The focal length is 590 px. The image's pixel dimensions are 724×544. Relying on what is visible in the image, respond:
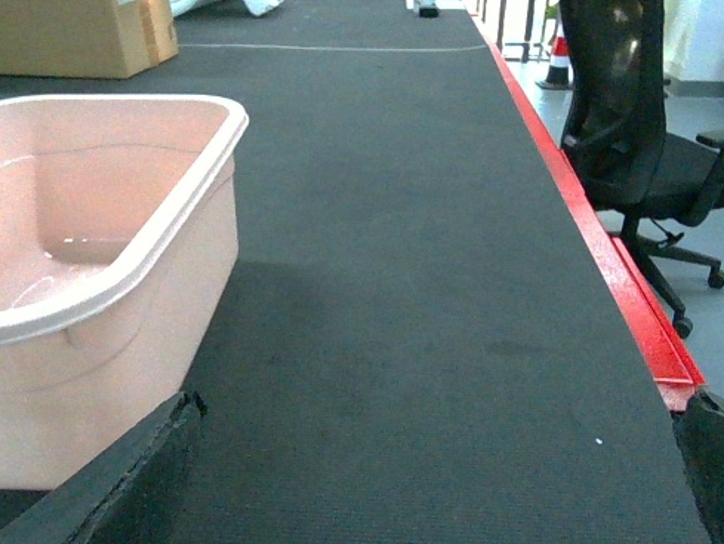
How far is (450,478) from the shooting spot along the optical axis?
0.356m

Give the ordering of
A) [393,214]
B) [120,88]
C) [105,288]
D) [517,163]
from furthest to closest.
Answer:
[120,88]
[517,163]
[393,214]
[105,288]

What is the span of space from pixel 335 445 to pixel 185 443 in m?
0.292

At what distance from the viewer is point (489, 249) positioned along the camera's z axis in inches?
23.38

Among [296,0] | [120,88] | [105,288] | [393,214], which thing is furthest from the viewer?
[296,0]

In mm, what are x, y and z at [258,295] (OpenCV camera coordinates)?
(-91, 21, 523)

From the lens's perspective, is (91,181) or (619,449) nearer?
(619,449)

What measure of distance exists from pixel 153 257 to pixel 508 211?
1.539 feet

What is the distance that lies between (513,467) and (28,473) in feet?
0.898

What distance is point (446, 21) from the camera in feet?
5.977

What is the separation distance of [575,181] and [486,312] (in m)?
0.340

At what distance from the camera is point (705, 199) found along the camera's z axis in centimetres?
155.8

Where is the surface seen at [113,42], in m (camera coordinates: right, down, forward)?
(-0.480, -0.444, 1.155)

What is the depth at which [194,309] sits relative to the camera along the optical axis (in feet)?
1.400

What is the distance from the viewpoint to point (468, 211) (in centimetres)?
67.6

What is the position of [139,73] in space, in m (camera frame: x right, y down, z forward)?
(-0.462, -0.413, 1.242)

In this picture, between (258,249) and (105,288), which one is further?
(258,249)

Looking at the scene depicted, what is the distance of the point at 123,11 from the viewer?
1158 millimetres

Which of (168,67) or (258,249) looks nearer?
(258,249)

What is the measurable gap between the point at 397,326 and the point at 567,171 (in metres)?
0.428

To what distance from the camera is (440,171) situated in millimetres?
782

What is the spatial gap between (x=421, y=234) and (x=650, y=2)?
3.531 ft

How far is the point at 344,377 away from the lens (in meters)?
0.431
